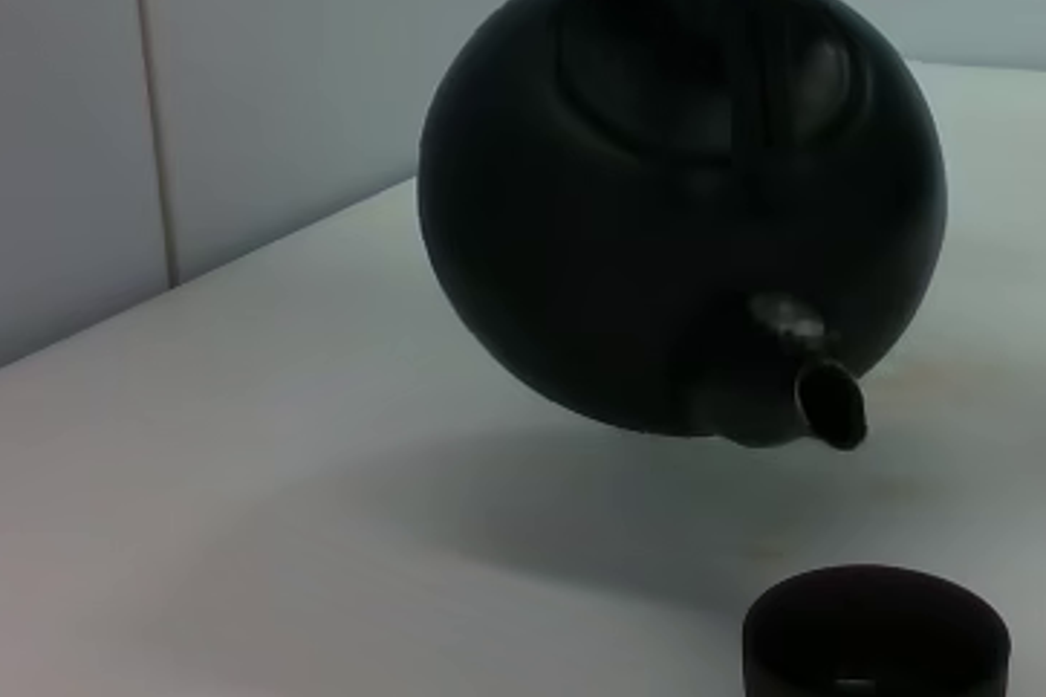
Input: Quick one: depth of the teapot?
Output: Around 38.1 cm
Input: Quick one: depth of the tiny black cup?
Output: Around 36.6 cm
Input: Quick one: depth of the spout?
Output: Around 36.6 cm
Input: How far is the spout located at x=810, y=388 away from the tiny black cup located at x=879, y=669?
Output: Around 5.9 cm
Input: What's the real length of the spout, longest dimension?
Output: Around 3.7 cm
